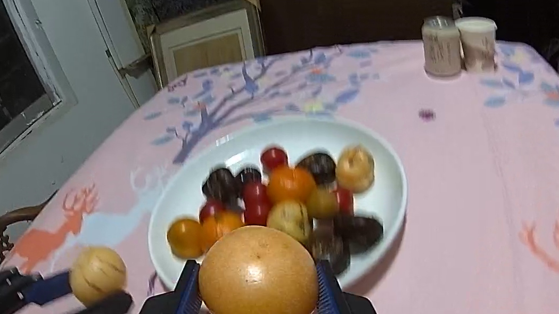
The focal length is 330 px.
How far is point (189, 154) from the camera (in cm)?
48.3
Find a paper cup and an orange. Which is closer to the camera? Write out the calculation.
Paper cup: at (477, 31), depth ≈ 38.7 cm
Orange: at (288, 182), depth ≈ 29.8 cm
Compare the depths: 29.8 < 38.7
Answer: orange
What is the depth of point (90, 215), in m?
0.431
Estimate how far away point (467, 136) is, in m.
0.337
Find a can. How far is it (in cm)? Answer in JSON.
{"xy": [442, 38], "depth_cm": 41.4}
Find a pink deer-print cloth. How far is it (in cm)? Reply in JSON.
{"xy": [530, 245], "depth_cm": 20.7}
